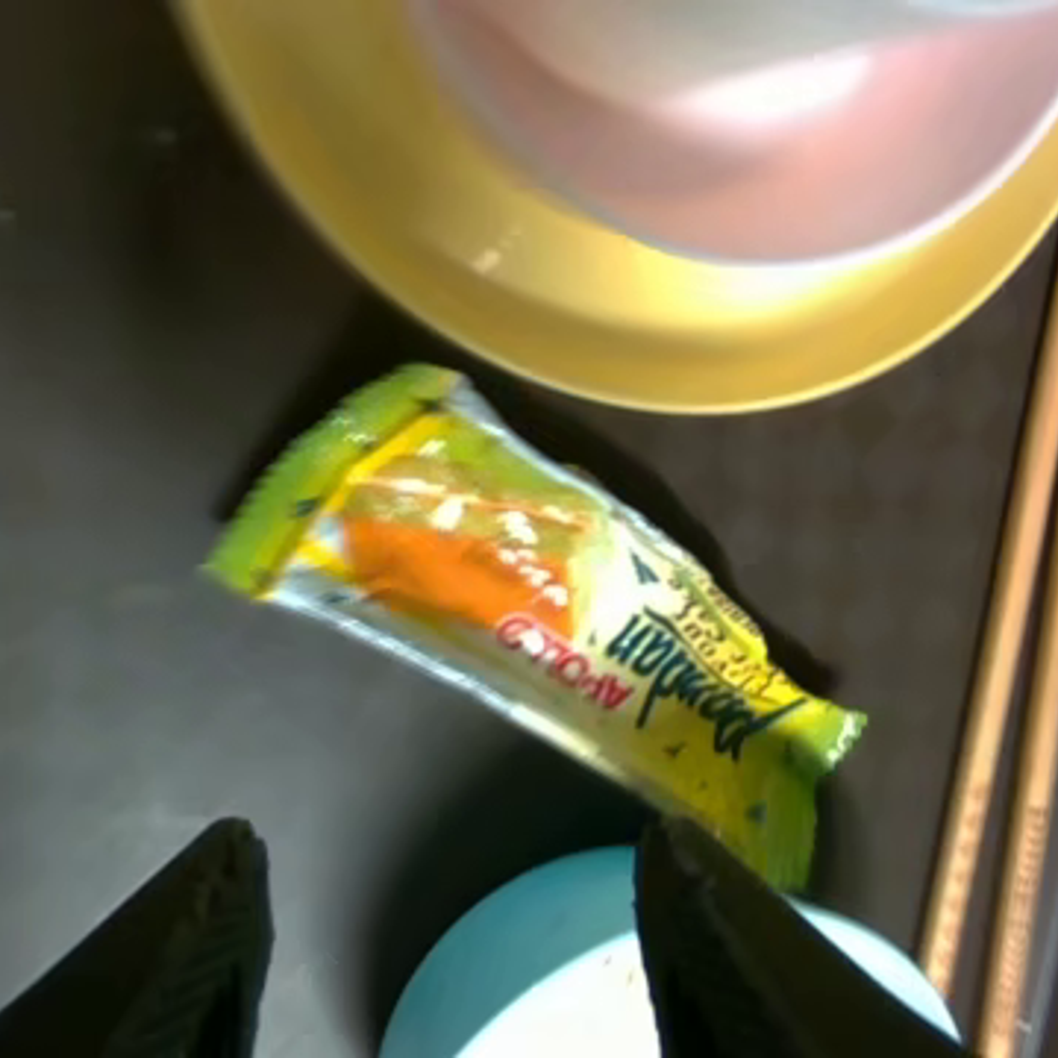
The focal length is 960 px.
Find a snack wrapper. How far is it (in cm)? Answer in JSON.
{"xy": [415, 530], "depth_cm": 17.5}
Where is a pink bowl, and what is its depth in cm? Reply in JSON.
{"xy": [806, 166], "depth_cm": 15.5}
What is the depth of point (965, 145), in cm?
14.4
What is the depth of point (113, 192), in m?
0.159
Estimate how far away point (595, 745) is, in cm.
19.1
